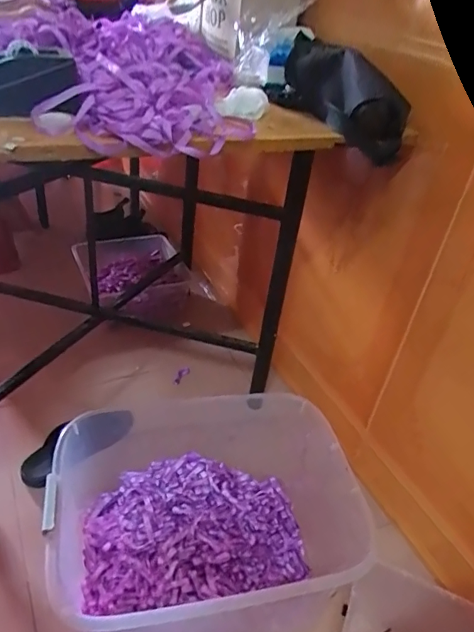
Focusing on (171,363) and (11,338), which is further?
(171,363)

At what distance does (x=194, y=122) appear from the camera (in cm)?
59.2

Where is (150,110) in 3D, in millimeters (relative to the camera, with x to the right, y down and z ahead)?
(-106, -251, 593)

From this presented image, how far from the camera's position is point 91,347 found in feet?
4.150

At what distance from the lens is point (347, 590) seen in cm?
77.7

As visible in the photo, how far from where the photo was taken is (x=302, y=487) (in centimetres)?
100.1

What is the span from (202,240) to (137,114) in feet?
3.637

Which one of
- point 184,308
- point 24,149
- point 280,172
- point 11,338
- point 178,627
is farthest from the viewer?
point 184,308

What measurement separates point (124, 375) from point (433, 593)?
861 millimetres

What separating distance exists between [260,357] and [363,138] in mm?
567

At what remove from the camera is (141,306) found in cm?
134.2

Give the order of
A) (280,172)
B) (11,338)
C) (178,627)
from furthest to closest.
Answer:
(280,172) → (11,338) → (178,627)

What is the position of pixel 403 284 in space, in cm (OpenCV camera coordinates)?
(31.6, -5.9, 92.1)

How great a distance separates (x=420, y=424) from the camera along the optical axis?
850 millimetres

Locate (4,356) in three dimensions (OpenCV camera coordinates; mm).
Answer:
(-527, 92, 1098)

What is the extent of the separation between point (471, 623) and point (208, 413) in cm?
61.3

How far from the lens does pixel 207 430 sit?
3.623ft

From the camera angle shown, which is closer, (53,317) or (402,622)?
(402,622)

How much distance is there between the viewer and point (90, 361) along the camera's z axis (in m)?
1.273

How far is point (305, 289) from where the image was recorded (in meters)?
1.186

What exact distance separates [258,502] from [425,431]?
1.138 ft

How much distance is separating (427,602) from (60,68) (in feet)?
3.152

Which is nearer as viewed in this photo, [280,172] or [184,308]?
[280,172]
